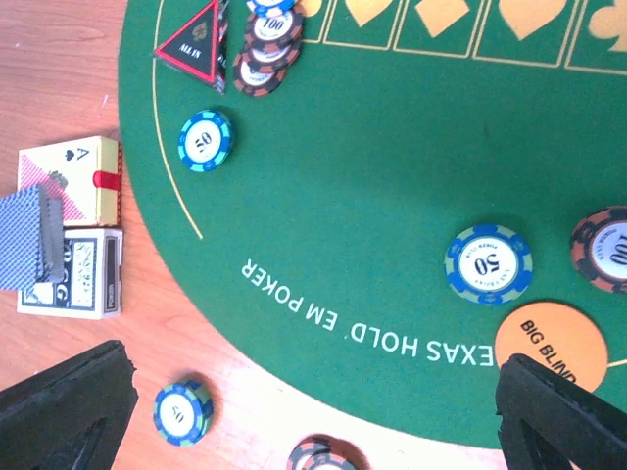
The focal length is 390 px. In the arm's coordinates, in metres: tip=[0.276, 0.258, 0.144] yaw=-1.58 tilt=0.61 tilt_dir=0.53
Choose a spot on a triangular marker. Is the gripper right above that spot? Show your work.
Triangular marker: pixel (194, 51)
Spot straight below the gripper: (398, 309)
Gap right in the picture ≈ -0.135 m
Gap up in the picture ≈ 0.172 m
Picture right, in the arm's axes = (cos(yaw), sin(yaw)) = (cos(-1.58), sin(-1.58)) = (-0.009, -1.000)
Picture up, in the arm's axes = (-sin(yaw), cos(yaw)) = (1.000, -0.009)
Move = gap right × picture right + gap up × picture up = -0.135 × (-0.009, -1.000) + 0.172 × (1.000, -0.009) = (0.173, 0.133) m
Target = tip + move = (0.276, 0.258) + (0.173, 0.133) = (0.449, 0.391) m
Distance to move = √(0.173² + 0.133²) = 0.218 m
Lined up (within 0.02 m)? 0.218 ≥ 0.02, so no
